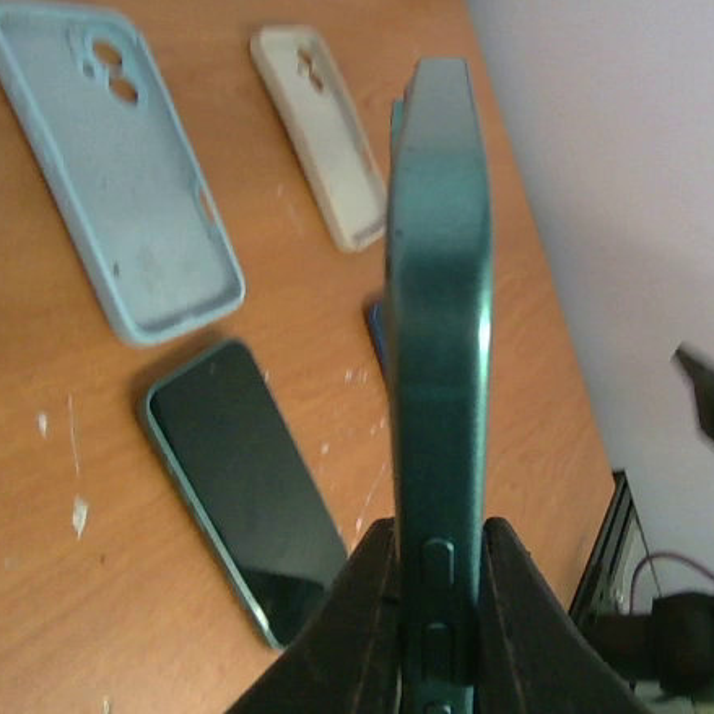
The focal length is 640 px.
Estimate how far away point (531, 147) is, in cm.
85.0
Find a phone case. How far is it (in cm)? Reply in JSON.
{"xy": [74, 67], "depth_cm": 28.3}
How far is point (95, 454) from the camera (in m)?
0.25
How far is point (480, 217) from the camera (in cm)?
5.4
